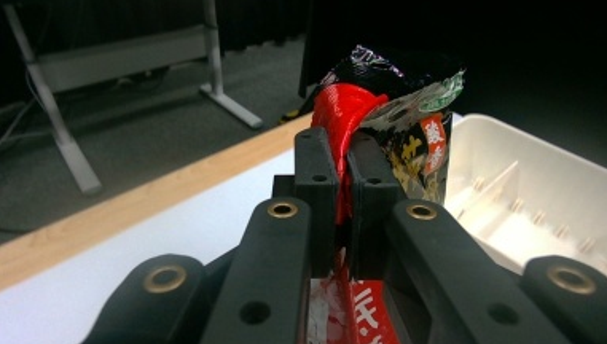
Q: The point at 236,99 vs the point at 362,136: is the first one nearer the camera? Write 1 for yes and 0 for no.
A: 0
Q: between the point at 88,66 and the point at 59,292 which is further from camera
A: the point at 88,66
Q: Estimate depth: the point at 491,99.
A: about 3.6 ft
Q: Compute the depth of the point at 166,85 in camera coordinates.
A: about 6.7 ft
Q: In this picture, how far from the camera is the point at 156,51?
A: about 5.3 ft
